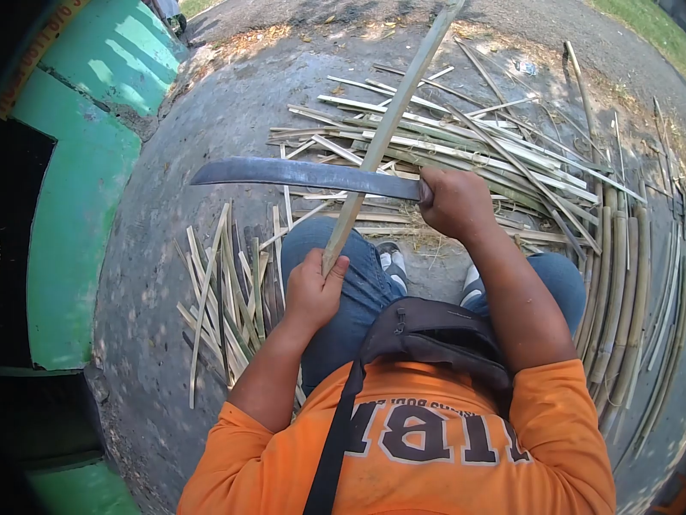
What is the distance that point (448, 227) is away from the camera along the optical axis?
324 millimetres

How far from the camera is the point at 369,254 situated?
0.45 m

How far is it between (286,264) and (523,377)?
388mm

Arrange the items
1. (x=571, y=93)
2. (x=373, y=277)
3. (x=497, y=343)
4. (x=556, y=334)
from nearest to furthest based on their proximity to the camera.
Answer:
(x=556, y=334) < (x=497, y=343) < (x=373, y=277) < (x=571, y=93)

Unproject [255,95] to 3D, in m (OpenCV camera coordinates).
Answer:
(-0.457, -0.804, 1.088)

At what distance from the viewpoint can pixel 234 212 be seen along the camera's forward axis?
919 mm

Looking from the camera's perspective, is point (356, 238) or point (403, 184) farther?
point (356, 238)

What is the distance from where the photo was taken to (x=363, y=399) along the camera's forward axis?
0.29 m

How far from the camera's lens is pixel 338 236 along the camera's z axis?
0.35 m

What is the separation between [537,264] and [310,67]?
128.5cm

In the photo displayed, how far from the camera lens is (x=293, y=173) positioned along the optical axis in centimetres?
29.1

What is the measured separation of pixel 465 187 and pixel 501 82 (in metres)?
1.01

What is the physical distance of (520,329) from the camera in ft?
0.86

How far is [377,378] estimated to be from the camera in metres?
0.32

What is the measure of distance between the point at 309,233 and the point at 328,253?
75 millimetres

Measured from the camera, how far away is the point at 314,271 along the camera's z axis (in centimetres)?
36.0

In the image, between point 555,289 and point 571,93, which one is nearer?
point 555,289

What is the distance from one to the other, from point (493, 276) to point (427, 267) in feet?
1.54

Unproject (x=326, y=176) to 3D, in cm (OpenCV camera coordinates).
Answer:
(-2.1, -9.5, 30.1)

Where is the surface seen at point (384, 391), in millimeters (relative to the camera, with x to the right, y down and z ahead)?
(49, 169, 299)

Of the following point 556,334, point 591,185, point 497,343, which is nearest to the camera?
point 556,334

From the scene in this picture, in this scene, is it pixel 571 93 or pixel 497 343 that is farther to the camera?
pixel 571 93

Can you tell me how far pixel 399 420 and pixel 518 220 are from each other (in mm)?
735
